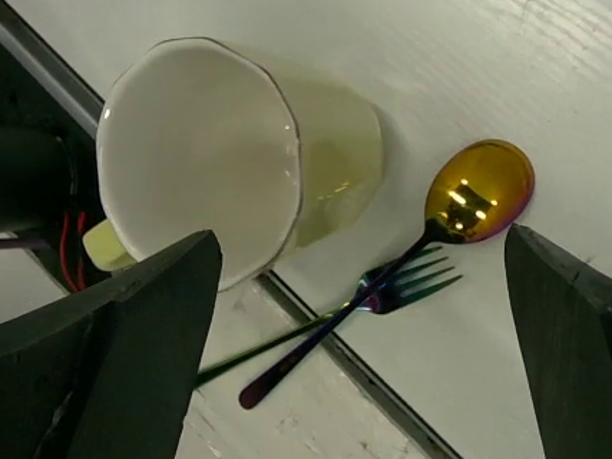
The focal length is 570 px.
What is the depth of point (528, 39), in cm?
25.3
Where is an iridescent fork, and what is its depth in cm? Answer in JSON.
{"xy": [414, 283], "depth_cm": 27.5}
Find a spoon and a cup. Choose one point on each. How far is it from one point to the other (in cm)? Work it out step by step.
Spoon: at (482, 190), depth ≈ 25.3 cm
Cup: at (232, 142), depth ≈ 24.2 cm
Offset across the image ≈ 11.0 cm
Depth offset = 25.3 - 24.2 = 1.1 cm
Distance = √(offset across the image² + depth offset²) = √(11.0² + 1.1²) = 11.1 cm
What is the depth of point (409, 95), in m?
0.27
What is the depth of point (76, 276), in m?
0.34
